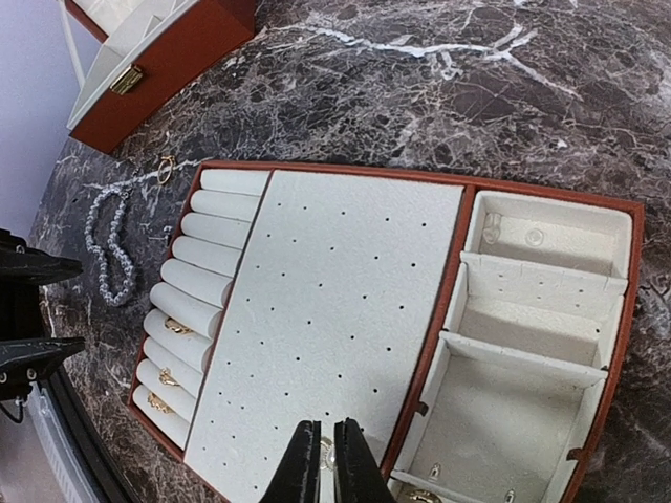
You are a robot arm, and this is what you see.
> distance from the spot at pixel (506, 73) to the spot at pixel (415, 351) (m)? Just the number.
0.132
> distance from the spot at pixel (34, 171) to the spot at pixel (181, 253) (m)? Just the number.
0.616
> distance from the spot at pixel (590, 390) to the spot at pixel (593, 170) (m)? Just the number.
0.082
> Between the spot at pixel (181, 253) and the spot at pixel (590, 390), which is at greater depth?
spot at pixel (181, 253)
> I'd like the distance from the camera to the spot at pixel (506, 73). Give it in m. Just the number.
0.139
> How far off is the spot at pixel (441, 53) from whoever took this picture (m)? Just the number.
0.160
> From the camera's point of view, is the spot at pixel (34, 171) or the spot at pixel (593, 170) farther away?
spot at pixel (34, 171)
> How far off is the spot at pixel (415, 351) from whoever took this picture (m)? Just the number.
0.108
